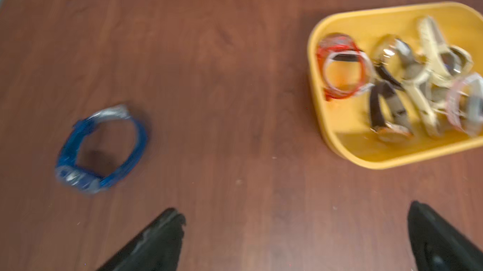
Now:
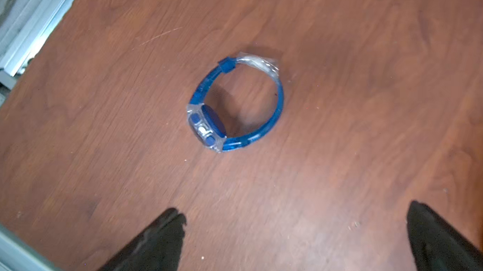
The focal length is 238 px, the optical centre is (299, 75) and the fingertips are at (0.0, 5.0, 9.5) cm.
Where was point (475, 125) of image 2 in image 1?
[283, 74]
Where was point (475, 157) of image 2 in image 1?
[293, 92]
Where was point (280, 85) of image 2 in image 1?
[136, 121]
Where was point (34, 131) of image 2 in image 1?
out of view
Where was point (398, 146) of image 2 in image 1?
[243, 113]
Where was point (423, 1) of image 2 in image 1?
[217, 23]
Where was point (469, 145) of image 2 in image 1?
[286, 87]
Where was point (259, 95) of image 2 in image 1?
[125, 139]
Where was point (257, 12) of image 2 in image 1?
[102, 85]
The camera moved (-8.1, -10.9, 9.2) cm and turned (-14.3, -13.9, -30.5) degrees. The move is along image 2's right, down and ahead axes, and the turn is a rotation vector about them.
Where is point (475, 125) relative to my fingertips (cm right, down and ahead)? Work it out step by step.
Match in image 1: (283, 74)
Lens distortion: small
Without the rotation = (283, 74) rotated by (14.3, 13.9, 30.5) degrees = (358, 23)
Shift in x = 358 - 475 = -117 px
Pixels from centre = 358 - 299 = 59 px
Depth = (focal length · move right - pixels from centre · move ahead) / shift = (238 · (-8.1) - 59 · 9.2) / (-117) = (-1927.8 - 542.8) / (-117) = -2470.6 / (-117) = 21.1 cm
Right of the camera ≈ 15.6 cm
Down from the camera ≈ 4.2 cm
Offset = (right, down, depth) - fingertips = (15.6, 4.2, 21.1) - (0.0, 5.0, 9.5) = (15.6, -0.8, 11.6) cm
Between the fingers? no
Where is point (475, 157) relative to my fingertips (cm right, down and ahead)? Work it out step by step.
Match in image 1: (293, 92)
Lens distortion: small
Without the rotation = (293, 92) rotated by (14.3, 13.9, 30.5) degrees = (357, 44)
Shift in x = 357 - 475 = -118 px
Pixels from centre = 357 - 299 = 58 px
Depth = (focal length · move right - pixels from centre · move ahead) / shift = (238 · (-8.1) - 58 · 9.2) / (-118) = (-1927.8 - 533.6) / (-118) = -2461.4 / (-118) = 20.9 cm
Right of the camera ≈ 15.5 cm
Down from the camera ≈ 6.7 cm
Offset = (right, down, depth) - fingertips = (15.5, 6.7, 20.9) - (0.0, 5.0, 9.5) = (15.5, 1.7, 11.4) cm
Between the fingers? no
